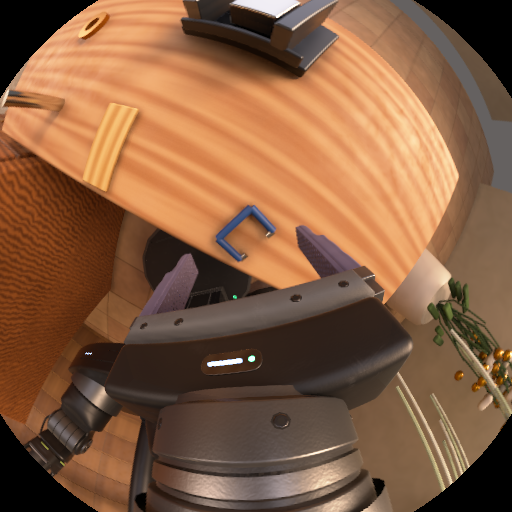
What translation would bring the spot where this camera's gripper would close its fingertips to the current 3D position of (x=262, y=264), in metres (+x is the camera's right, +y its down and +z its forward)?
(0.021, 0.017, 0.061)

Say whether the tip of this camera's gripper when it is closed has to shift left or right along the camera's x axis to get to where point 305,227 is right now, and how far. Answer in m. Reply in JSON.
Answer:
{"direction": "right", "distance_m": 0.059}

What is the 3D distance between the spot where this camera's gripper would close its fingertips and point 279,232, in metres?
0.065

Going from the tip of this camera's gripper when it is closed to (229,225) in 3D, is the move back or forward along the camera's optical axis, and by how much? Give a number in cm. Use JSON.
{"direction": "forward", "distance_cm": 2.6}

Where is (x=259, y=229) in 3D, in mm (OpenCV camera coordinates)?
(4, -33, 225)

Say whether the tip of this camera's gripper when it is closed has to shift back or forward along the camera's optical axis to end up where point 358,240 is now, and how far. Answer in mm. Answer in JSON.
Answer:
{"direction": "forward", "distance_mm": 56}

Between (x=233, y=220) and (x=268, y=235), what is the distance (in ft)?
0.152

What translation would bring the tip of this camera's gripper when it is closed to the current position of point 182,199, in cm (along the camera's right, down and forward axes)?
(-7.8, -6.3, 1.6)

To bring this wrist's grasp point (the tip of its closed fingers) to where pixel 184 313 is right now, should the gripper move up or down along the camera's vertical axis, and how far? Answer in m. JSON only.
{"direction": "down", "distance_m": 0.032}

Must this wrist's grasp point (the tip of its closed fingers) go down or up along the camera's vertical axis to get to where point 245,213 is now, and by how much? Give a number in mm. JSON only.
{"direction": "up", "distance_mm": 43}

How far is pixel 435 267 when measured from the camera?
0.931m

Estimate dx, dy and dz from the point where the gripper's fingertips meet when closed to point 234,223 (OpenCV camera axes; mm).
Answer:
(-13, -32, 24)

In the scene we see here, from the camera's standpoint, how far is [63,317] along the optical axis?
53.3cm

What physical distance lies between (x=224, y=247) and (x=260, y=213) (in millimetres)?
61

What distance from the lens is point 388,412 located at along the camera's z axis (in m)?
1.088

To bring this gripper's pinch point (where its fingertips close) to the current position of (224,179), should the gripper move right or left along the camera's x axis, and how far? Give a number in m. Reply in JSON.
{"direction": "left", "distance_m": 0.025}

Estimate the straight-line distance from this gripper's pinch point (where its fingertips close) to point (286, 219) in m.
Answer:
0.074

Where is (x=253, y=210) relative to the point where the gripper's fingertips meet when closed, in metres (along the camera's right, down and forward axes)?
(0.009, -0.047, 0.019)

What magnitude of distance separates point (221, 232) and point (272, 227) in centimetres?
6.2

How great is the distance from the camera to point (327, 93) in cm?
15.1
